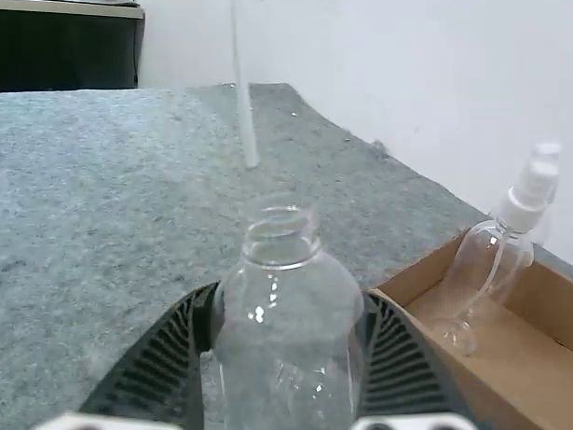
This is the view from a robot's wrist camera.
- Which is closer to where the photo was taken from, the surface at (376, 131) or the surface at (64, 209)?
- The surface at (64, 209).
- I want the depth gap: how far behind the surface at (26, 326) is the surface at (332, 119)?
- 17.4 inches.
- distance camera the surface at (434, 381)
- 3.3 inches.
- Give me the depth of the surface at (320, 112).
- 28.8 inches.
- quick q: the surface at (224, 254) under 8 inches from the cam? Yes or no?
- No.
